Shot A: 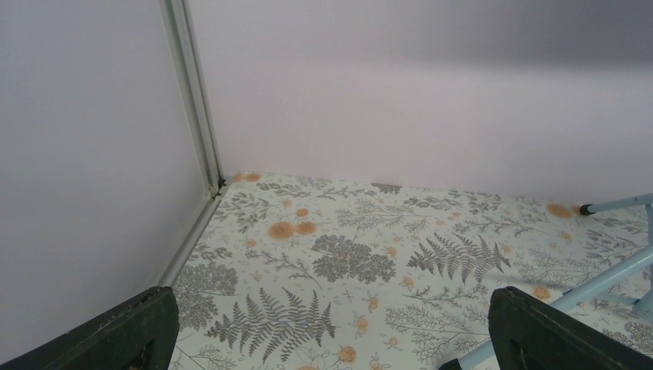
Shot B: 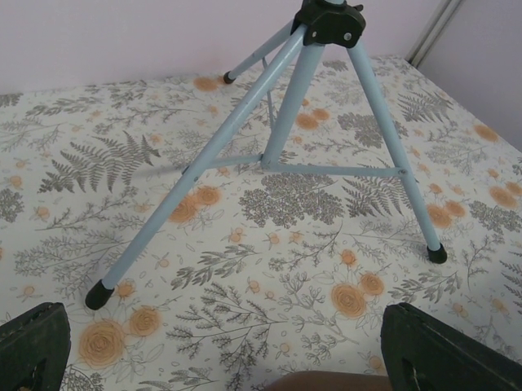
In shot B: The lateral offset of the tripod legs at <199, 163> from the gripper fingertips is 0.022 m left.
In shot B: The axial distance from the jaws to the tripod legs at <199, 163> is 0.214 m.
